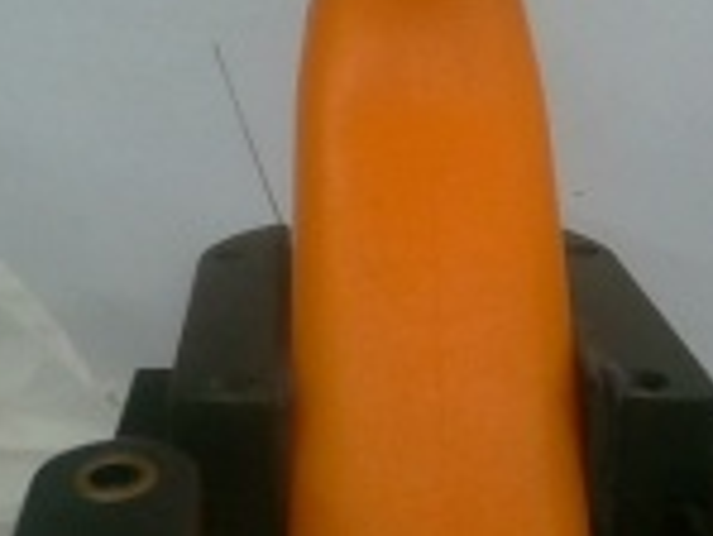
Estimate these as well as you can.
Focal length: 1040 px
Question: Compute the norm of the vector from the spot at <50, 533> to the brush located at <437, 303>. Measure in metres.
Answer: The distance is about 0.038 metres.

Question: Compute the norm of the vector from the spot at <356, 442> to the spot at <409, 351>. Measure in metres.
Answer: The distance is about 0.009 metres.

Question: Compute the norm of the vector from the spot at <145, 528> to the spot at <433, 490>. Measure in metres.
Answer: The distance is about 0.023 metres.

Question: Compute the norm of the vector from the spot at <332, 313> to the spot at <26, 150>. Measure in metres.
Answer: The distance is about 0.145 metres.

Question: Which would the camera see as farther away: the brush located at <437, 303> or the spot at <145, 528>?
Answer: It's the brush located at <437, 303>.

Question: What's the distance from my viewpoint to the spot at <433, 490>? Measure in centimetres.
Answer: It's roughly 8.0 centimetres from the lens.

